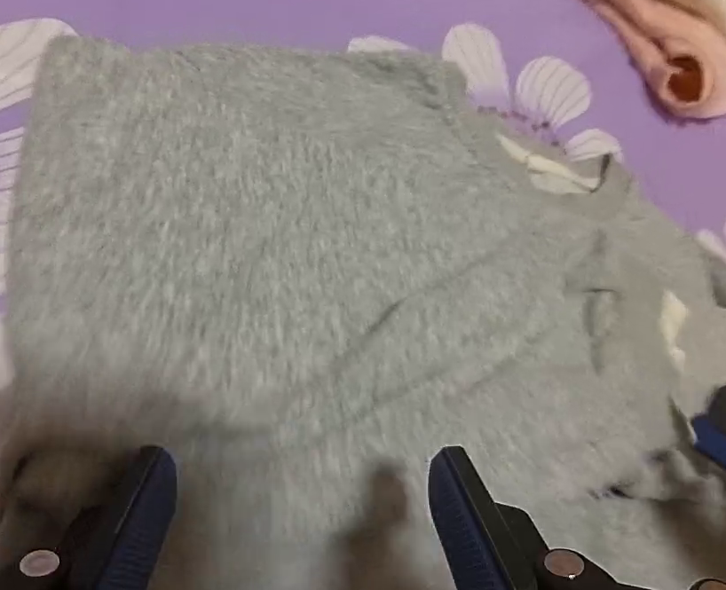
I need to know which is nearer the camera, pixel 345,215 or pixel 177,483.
Pixel 177,483.

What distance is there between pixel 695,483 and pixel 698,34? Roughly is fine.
42 centimetres.

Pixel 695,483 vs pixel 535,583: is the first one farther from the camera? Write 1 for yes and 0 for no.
1

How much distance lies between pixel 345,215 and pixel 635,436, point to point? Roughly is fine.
14 centimetres.

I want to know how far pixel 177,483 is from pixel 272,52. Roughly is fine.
20 centimetres.

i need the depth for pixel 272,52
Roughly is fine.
24 centimetres.

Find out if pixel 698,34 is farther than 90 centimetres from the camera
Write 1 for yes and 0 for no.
0

